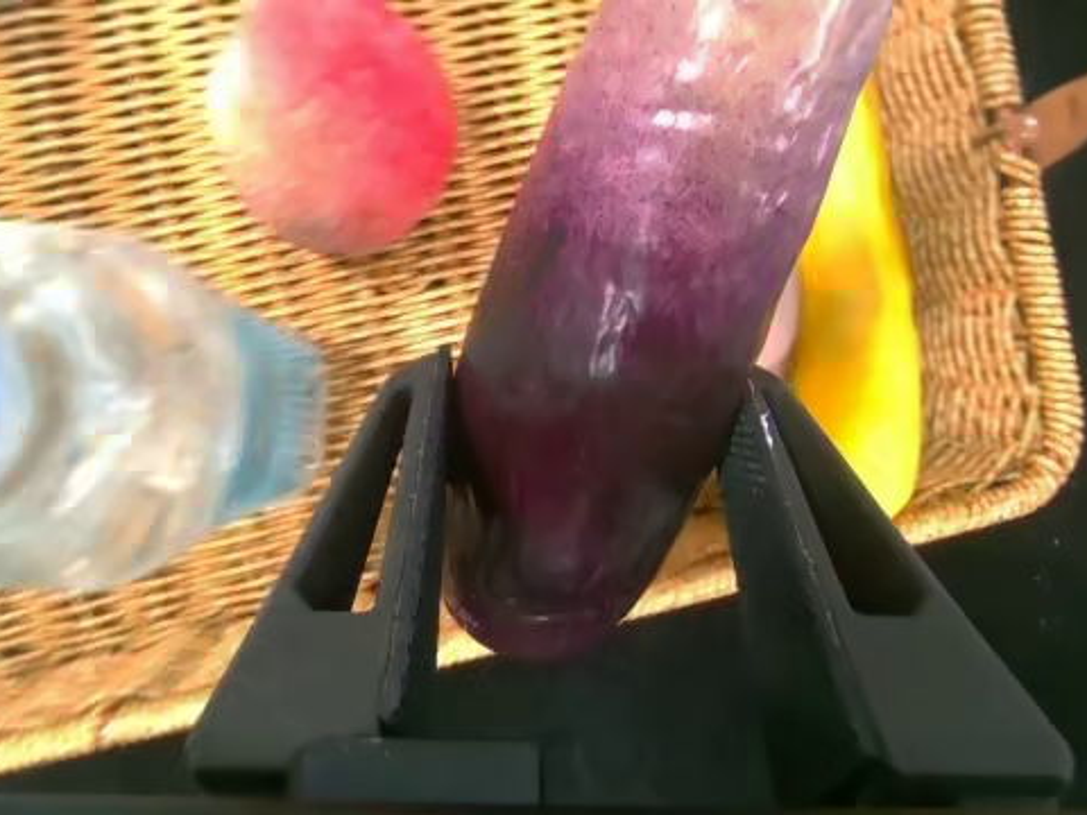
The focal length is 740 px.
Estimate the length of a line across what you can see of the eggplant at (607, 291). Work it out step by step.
Physical span ≈ 3.9 cm
Opposite edges: (499, 248), (758, 351)
Apparent span = √((758 - 499)² + (351 - 248)²) = 279 px
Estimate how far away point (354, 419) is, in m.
0.25
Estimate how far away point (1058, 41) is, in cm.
26.6
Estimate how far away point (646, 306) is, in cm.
9.3
